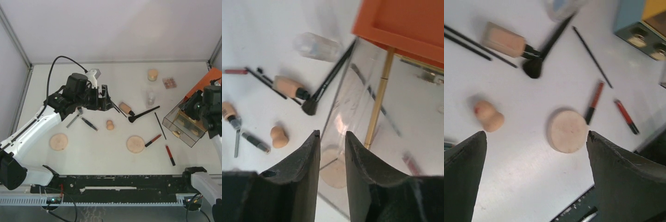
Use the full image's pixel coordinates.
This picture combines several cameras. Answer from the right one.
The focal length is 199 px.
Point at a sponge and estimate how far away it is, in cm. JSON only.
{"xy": [489, 117], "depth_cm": 31.4}
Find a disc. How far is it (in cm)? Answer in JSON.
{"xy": [567, 131], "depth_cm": 40.0}
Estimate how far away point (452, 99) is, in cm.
32.0
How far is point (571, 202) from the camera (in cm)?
42.1
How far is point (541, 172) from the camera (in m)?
0.390
